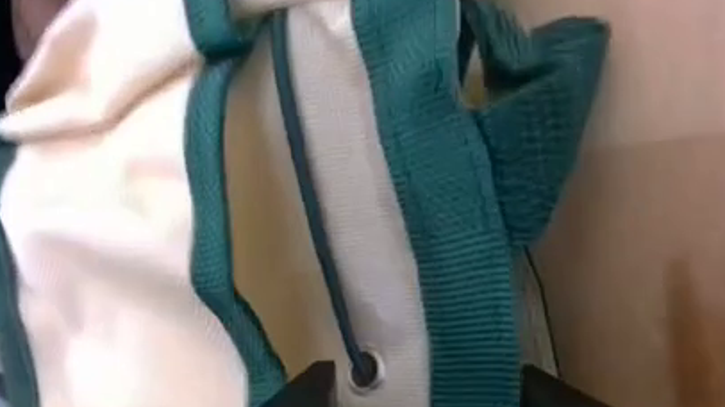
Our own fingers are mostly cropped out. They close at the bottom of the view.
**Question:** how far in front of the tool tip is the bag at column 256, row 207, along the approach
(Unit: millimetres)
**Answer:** roughly 14 millimetres

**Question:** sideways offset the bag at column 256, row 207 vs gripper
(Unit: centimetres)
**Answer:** left by 3.3 centimetres

